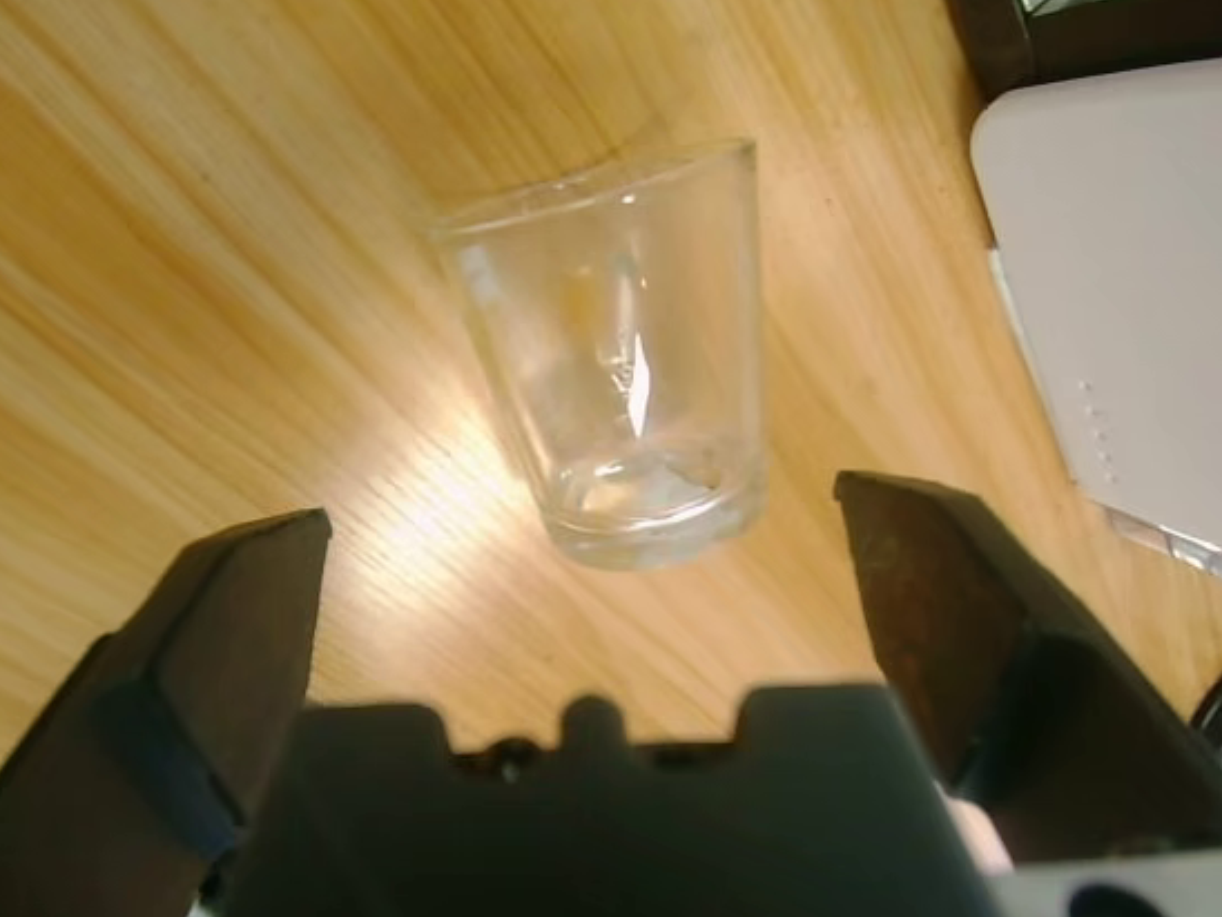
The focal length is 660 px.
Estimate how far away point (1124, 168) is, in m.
0.164
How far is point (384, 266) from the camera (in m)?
0.174
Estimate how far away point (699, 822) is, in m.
0.048
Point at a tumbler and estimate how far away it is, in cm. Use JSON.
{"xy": [621, 346], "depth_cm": 20.1}
